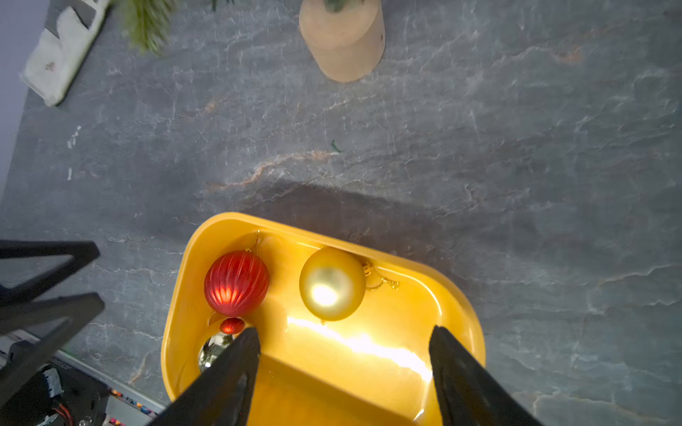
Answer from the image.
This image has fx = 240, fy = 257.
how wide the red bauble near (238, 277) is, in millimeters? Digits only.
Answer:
54
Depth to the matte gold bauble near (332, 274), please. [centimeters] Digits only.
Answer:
19.1
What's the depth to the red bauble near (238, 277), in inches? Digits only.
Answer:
8.5
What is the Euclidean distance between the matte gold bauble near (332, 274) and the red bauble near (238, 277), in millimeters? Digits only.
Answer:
90
